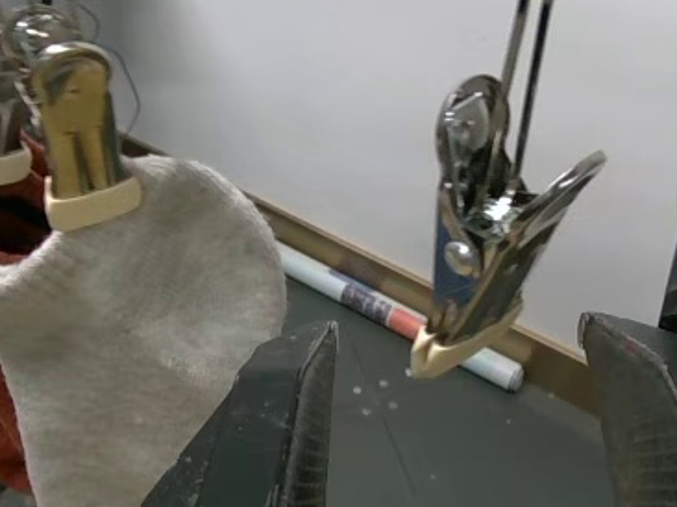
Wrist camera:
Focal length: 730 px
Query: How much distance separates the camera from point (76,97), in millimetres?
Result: 184
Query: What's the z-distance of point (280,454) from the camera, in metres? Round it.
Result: 0.07
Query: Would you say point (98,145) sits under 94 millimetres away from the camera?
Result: No.
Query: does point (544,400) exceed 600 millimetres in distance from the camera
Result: Yes.
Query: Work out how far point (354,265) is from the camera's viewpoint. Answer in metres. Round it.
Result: 1.29
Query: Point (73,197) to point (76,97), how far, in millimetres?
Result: 27
